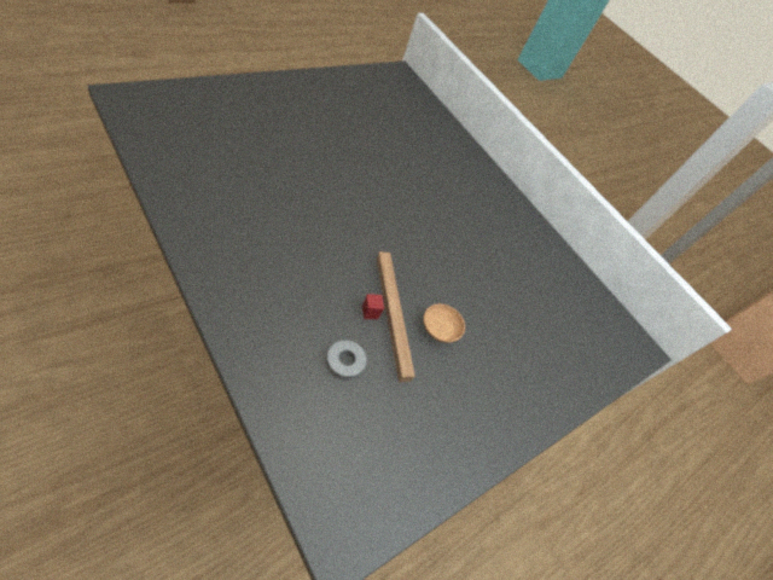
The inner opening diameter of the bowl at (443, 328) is 8.3 cm.
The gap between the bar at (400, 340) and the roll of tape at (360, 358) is 6.1 cm.
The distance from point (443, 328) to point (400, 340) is 11.3 cm.
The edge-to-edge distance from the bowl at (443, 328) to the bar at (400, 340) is 4.2 cm.
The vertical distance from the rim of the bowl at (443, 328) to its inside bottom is 2.1 cm.
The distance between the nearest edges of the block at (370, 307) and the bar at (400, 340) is 1.9 cm.
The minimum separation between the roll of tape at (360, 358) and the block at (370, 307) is 6.8 cm.
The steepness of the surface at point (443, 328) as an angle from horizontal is 0°.
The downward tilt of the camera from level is 51°.
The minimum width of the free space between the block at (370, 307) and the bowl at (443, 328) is 8.7 cm.
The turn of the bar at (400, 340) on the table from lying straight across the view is 81°.
